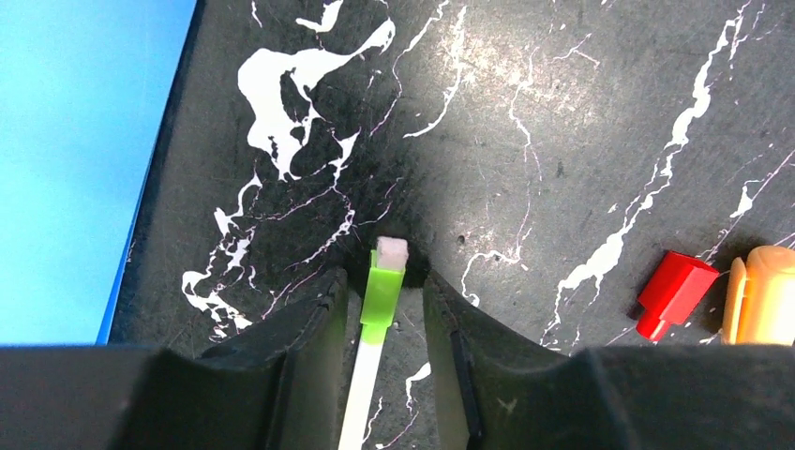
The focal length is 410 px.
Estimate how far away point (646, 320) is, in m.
0.154
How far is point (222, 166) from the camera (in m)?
0.132
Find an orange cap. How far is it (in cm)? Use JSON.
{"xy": [764, 295], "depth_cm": 13.7}
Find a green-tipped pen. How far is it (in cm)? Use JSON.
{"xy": [384, 272], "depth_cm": 13.5}
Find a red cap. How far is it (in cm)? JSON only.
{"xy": [675, 292], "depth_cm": 14.4}
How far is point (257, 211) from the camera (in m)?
0.139
